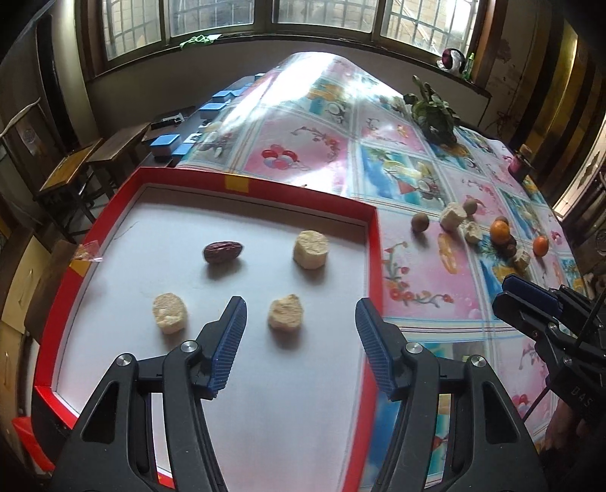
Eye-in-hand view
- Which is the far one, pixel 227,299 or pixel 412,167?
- Pixel 412,167.
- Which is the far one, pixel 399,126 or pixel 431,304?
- Pixel 399,126.
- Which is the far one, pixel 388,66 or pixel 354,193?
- Pixel 388,66.
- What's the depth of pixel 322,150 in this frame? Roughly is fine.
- 12 inches.
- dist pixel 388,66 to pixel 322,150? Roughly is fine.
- 43 inches.
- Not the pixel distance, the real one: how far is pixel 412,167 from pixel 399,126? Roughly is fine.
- 6 inches.
